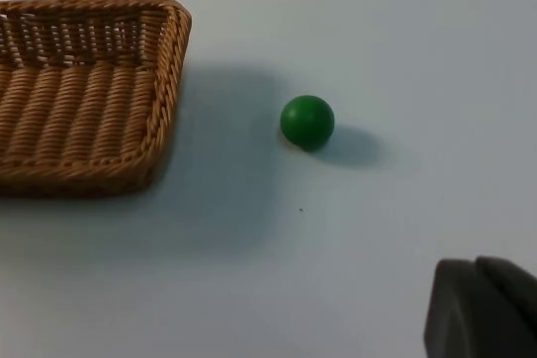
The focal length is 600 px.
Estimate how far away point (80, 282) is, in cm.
43.5
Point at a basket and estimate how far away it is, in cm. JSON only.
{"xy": [168, 81], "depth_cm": 49.6}
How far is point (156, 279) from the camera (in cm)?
43.2
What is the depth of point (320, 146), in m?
0.496
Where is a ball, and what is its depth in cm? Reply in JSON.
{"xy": [306, 122], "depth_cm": 47.8}
